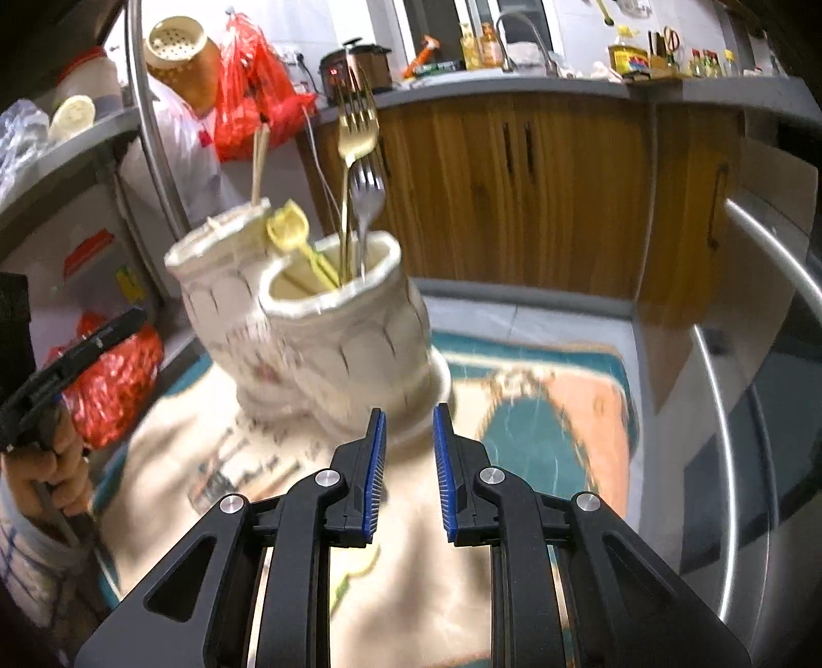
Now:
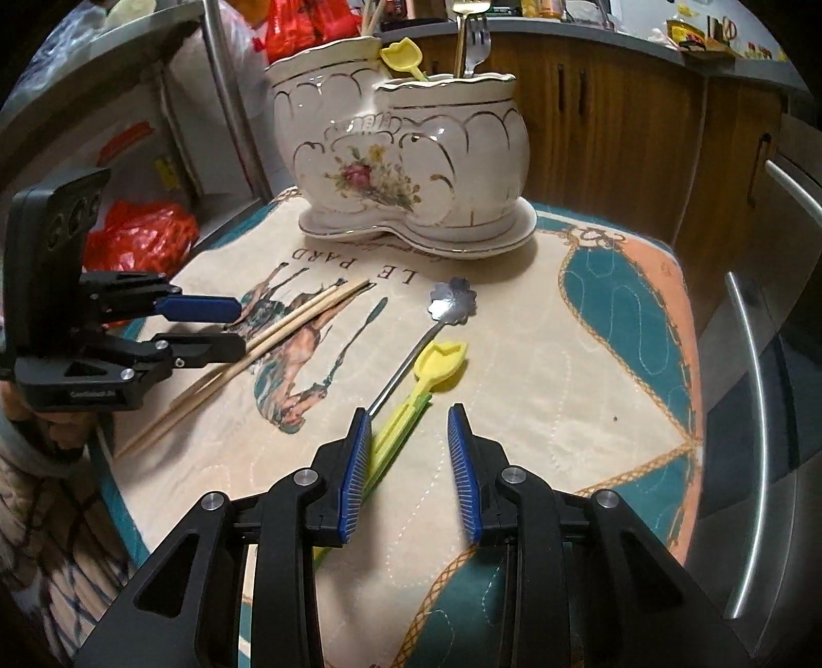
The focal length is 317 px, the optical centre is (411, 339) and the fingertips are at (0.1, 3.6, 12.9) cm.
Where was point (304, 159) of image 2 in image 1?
[217, 357]
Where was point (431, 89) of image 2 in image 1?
[297, 316]
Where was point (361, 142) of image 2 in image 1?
[260, 346]
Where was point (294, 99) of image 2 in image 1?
[194, 302]
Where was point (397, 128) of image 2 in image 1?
[282, 347]
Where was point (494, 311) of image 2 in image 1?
[411, 487]
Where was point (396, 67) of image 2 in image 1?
[284, 244]
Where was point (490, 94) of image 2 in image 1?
[360, 311]
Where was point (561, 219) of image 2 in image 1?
[485, 362]
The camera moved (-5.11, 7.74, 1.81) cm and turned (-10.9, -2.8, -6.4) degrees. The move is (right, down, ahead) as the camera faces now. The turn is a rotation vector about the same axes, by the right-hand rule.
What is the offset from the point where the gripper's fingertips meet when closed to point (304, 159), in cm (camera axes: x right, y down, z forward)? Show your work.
Match in image 1: (217, 357)
Lens distortion: too large to triangulate
Depth by eye ≈ 17.1 cm
Right of the camera ≈ -6.8 cm
Down from the camera ≈ -11.5 cm
Offset = (right, down, depth) - fingertips = (-6.8, -11.5, 17.1) - (0.1, 3.6, 12.9) = (-6.9, -15.1, 4.2) cm
Between the fingers? no
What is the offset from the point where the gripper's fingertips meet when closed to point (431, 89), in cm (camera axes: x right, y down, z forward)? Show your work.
Match in image 1: (297, 316)
Lens distortion: too large to triangulate
Depth by eye ≈ 11.5 cm
Right of the camera ≈ 0.9 cm
Down from the camera ≈ -11.8 cm
Offset = (right, down, depth) - fingertips = (0.9, -11.8, 11.5) - (0.1, 3.6, 12.9) = (0.8, -15.4, -1.4) cm
Between the fingers? no
